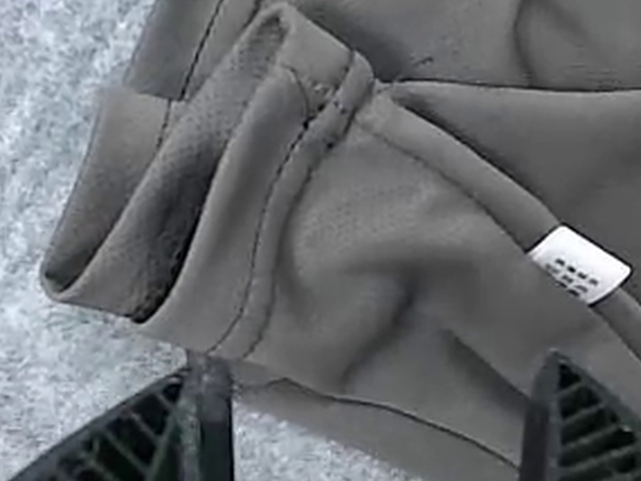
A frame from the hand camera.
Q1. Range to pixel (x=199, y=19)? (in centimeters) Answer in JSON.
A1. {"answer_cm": 19}

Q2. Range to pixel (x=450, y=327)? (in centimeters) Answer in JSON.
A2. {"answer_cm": 19}

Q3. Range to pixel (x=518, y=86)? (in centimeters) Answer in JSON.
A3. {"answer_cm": 19}

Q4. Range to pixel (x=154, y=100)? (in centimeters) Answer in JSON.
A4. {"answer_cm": 19}

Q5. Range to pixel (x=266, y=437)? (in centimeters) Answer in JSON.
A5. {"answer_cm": 22}

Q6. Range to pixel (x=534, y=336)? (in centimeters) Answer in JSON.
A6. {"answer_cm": 19}

